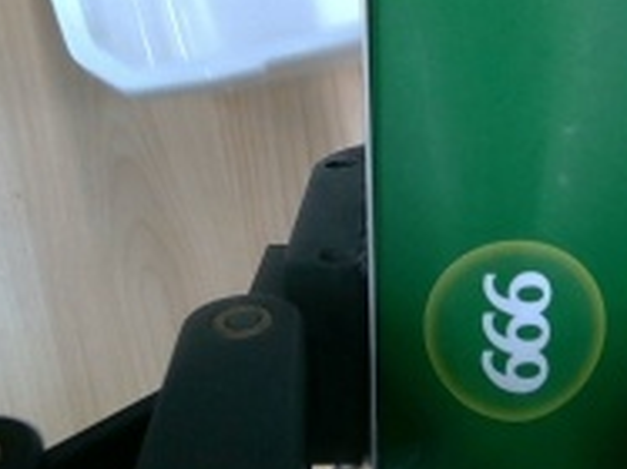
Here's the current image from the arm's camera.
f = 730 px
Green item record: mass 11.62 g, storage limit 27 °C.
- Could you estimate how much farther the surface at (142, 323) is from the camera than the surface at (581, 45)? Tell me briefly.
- Estimated 0.289 metres.
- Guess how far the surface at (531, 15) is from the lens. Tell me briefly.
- The surface at (531, 15) sits about 0.063 metres away.
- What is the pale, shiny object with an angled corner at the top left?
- A white plastic container
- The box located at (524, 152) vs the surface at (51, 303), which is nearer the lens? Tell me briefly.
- It looks like the box located at (524, 152) is nearer.
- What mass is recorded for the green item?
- The green item's recorded mass is 11.62 g.
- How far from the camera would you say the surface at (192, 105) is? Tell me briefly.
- About 0.342 metres from the camera.
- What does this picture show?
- A close-up of a green item marked 999 next to black gripper parts, with a white plastic container on a light wood-grain surface behind.
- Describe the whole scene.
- A green, box-like item with a white 999 logo in a yellow-rimmed circle fills the right side. Black gripper parts reach up beside it from the lower left. Behind them is a light wood-grain surface with part of a white plastic container at the top.
